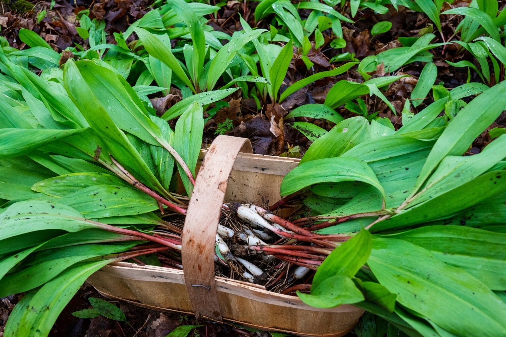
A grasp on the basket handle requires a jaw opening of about 0.033m.
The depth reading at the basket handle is 0.442m.
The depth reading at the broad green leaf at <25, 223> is 0.439m.
